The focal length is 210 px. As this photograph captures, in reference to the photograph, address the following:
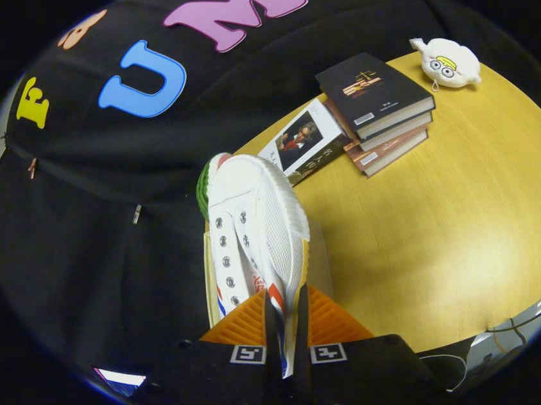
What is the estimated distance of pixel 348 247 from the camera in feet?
1.264

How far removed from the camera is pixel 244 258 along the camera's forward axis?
0.151 metres

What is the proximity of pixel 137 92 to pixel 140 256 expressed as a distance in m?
0.819

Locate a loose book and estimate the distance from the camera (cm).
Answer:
(303, 141), 47.9 cm

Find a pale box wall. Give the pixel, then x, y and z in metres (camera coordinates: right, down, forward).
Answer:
(210,274), at (-0.127, 0.169, 0.398)

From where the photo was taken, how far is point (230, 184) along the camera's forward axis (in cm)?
16.7

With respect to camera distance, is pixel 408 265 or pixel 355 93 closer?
pixel 408 265

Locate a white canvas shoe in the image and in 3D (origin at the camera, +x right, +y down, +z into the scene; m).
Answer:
[254,223], at (-0.011, 0.017, 0.144)

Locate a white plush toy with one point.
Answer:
(449, 61)

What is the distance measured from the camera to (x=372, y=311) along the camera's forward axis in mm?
301

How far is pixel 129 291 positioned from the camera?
70.6 cm

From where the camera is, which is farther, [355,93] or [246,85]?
[246,85]

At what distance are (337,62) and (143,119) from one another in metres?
0.786

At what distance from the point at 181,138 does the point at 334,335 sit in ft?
3.007

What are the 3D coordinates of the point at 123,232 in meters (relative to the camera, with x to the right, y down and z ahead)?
(-0.724, 0.160, 0.841)

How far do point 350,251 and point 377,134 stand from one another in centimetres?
25.9

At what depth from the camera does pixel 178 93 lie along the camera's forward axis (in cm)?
63.0

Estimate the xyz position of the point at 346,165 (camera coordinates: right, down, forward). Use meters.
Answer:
(0.172, -0.100, 0.453)

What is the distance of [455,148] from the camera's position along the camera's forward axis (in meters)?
0.277

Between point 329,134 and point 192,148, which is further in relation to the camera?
point 192,148

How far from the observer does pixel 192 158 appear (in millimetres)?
891

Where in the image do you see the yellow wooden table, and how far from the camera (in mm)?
(449, 223), 259 mm
